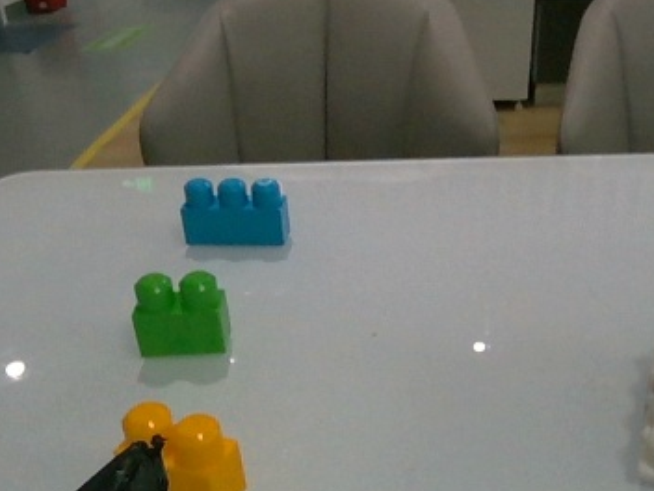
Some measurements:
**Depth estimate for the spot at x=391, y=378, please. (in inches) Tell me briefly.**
From the viewpoint of this photo, the spot at x=391, y=378 is 20.5 inches away.

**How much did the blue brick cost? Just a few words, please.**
Can't tell from a photo.

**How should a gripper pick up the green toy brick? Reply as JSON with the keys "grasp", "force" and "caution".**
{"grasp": "close the fingers on two opposite sides of the brick's body, below the studs", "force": "gentle but firm", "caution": "the surfaces look smooth, so check the grip before lifting"}

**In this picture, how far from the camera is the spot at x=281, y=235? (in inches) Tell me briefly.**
Seen from the camera, the spot at x=281, y=235 lies at a depth of 27.7 inches.

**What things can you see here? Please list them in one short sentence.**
I see blue, green and orange-yellow toy bricks on a shiny white table, grey chairs behind it, and a black pointed object at the bottom edge.

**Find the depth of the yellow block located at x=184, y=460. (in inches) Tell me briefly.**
The distance from the camera to the yellow block located at x=184, y=460 is 15.8 inches.

